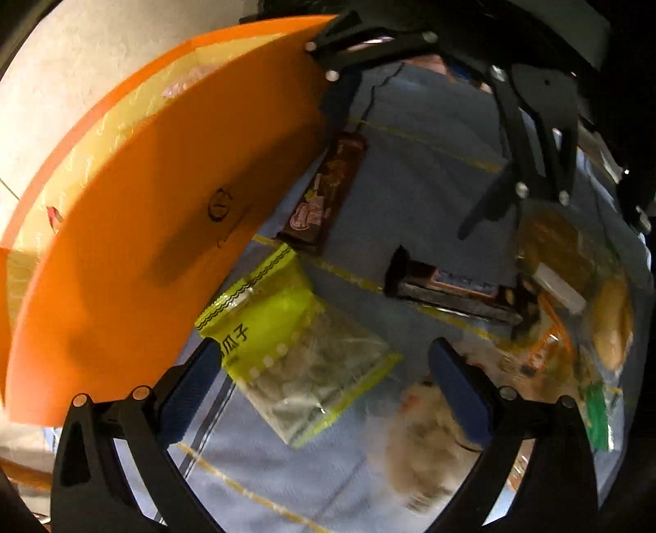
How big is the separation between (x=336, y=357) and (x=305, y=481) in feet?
0.29

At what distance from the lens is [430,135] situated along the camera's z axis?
252 millimetres

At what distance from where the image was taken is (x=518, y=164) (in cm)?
9.3

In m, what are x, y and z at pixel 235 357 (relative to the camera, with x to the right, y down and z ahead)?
(-0.057, 0.055, 0.150)

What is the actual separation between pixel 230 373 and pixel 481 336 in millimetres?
173

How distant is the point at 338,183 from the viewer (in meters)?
0.21

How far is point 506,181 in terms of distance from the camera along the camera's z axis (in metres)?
0.11

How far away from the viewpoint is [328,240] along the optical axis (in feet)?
0.64

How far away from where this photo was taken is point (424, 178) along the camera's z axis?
21.8cm

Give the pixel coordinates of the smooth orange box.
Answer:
[135, 254]

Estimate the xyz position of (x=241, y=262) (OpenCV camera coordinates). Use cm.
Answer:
(-6.5, -0.7, 19.1)

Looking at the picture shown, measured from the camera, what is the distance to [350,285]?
176mm

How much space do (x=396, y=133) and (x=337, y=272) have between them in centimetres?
19.3

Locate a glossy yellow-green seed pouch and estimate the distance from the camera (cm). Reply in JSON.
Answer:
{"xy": [287, 349], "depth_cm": 15.5}

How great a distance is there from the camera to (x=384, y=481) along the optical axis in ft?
0.37

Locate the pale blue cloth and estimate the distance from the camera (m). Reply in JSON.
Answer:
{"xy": [410, 197], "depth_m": 0.208}

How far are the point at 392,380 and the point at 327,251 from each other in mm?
104

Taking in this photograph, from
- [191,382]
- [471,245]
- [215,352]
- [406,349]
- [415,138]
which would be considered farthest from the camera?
[415,138]

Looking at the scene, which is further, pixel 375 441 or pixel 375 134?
pixel 375 134

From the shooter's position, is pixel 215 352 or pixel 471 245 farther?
pixel 471 245
